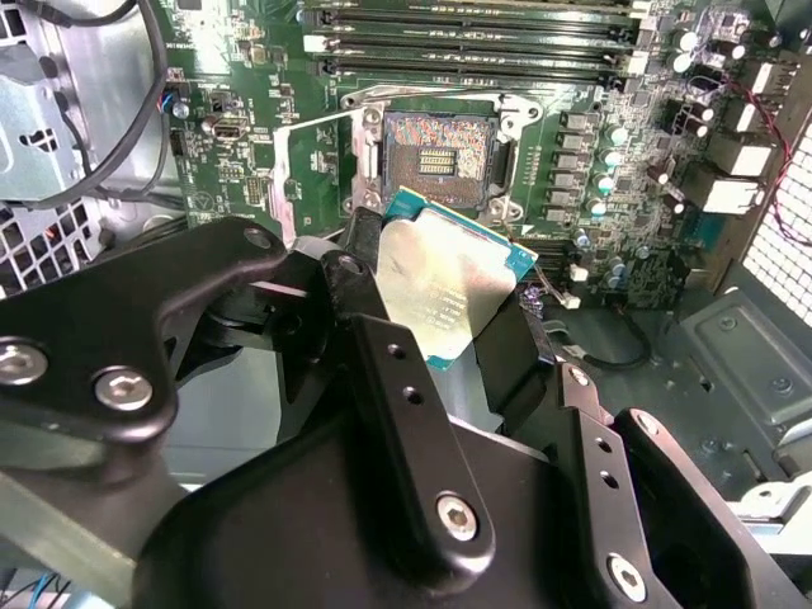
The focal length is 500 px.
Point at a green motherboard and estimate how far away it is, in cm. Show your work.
Pixel: (574, 126)
Opposite edges: (174, 154), (769, 154)
Size in the image = 769 − 174 = 595 px
Actual size ≈ 30.1 cm
Distance = focal length × actual size ÷ size in the image = 500 × 30.1 ÷ 595 = 25.3 cm
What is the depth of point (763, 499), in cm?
19.8
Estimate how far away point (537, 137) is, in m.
0.265
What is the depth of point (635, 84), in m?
0.248
